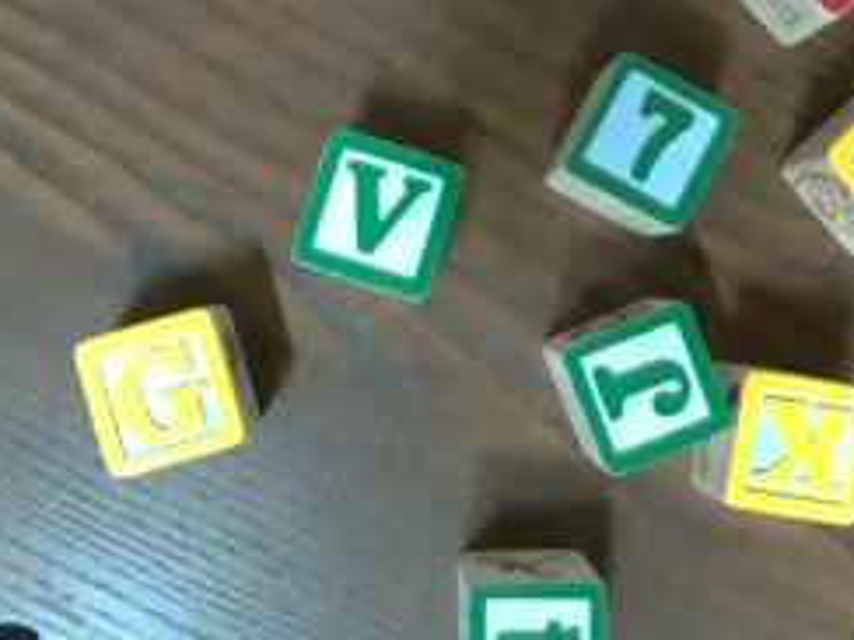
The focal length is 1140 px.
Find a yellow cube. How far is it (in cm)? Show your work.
Location: (162, 365)
Edge pixels: (91, 413), (242, 370)
Size in the image = √((242 − 91)² + (413 − 370)²) = 157 px
Physical size ≈ 3.3 cm
Depth = focal length × physical size ÷ size in the image = 1140 × 3.3 ÷ 157 = 24.0 cm
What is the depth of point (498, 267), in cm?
27.4
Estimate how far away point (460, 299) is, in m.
0.274
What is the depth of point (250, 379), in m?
0.271
